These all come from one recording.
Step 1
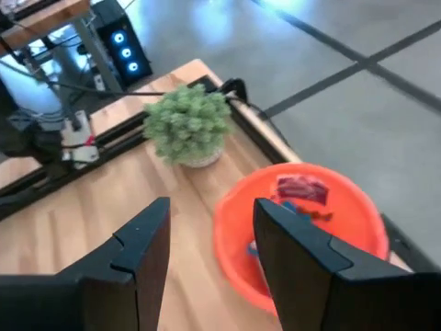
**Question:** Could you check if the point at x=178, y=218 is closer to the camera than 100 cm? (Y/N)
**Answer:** Y.

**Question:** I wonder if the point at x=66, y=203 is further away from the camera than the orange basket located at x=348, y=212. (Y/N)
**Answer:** Y.

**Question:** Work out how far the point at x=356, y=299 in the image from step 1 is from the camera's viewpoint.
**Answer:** It's about 5.7 cm away.

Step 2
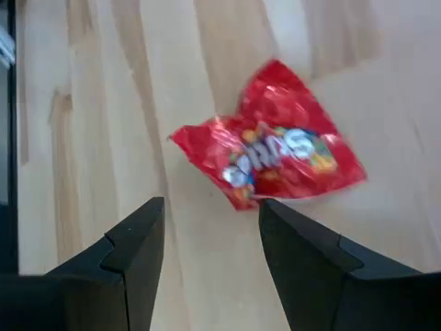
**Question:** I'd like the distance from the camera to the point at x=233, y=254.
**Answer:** Approximately 15.8 cm.

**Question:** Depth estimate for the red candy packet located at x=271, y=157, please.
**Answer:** Its depth is about 13.9 cm.

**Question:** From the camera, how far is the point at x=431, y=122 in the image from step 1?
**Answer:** It's roughly 153.2 cm from the lens.

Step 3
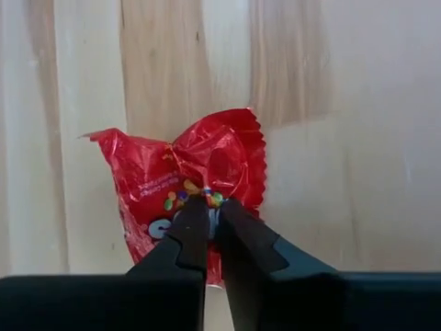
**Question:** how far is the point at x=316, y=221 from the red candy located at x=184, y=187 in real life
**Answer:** About 4.5 cm apart.

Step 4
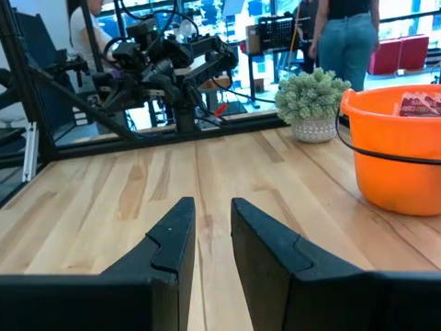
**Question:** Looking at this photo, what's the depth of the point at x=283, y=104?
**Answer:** Its depth is about 62.7 cm.

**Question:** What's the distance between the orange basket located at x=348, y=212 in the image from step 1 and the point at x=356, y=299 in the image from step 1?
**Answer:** About 31.9 cm apart.

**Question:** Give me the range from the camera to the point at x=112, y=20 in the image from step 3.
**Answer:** Close to 12.7 cm.

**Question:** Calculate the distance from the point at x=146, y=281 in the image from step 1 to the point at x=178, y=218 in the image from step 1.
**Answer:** About 45.3 cm, straight-line.

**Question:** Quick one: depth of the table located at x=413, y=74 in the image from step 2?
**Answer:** 13.0 cm.

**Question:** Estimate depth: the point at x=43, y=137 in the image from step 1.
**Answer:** It's roughly 53.6 cm from the lens.

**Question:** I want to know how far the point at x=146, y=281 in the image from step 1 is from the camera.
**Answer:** I'd say 6.4 cm.

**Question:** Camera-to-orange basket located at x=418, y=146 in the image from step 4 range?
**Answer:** About 32.3 cm.

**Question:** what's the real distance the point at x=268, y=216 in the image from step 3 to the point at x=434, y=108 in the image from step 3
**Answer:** approx 5.5 cm

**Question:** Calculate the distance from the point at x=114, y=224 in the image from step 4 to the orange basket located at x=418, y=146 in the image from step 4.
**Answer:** About 39.3 cm apart.

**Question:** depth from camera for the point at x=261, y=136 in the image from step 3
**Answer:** Depth: 10.3 cm.

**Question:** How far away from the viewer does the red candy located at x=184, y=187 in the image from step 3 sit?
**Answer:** It's about 10.7 cm away.

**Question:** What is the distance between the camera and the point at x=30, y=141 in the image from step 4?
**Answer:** Approximately 66.8 cm.

